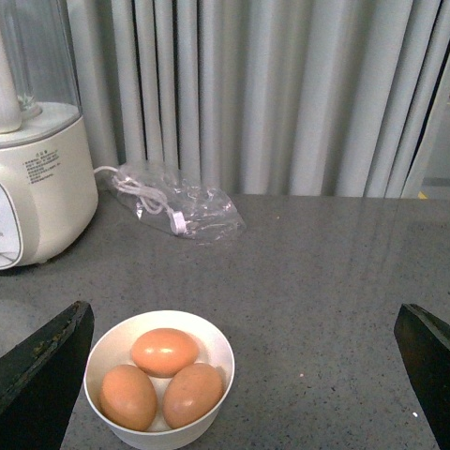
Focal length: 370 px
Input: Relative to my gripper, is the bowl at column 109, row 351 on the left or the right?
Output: left
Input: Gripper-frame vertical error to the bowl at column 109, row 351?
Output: down: 17.9 cm
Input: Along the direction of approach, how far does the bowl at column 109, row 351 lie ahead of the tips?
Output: roughly 14.7 cm
